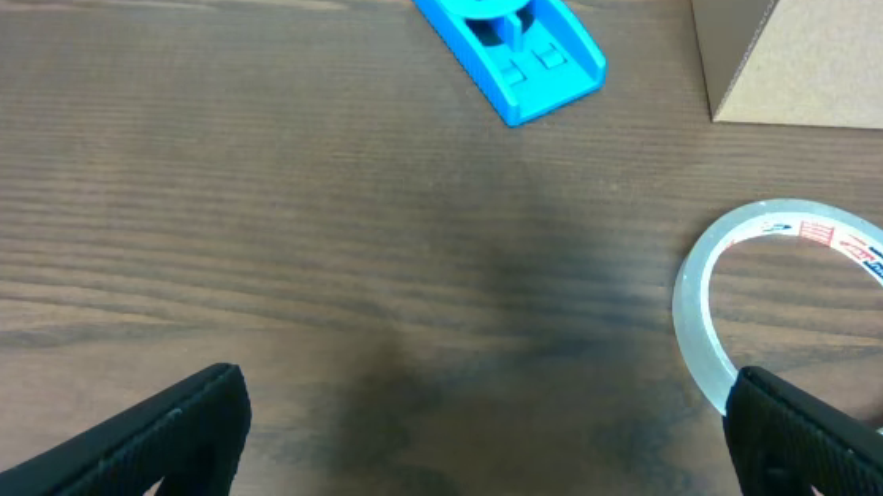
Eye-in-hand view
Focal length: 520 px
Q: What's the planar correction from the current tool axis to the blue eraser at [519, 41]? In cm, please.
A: The in-plane displacement from the gripper axis to the blue eraser at [519, 41] amounts to 1.8 centimetres to the right and 3.7 centimetres up.
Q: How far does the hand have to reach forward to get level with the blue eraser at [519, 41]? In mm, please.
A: It's 183 millimetres.
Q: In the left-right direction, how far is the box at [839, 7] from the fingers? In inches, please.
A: For the box at [839, 7]: 4.9 inches to the right.
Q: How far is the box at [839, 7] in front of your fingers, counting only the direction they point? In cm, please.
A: Something like 11.8 centimetres.
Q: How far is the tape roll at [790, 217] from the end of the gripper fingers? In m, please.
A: Close to 0.160 metres.
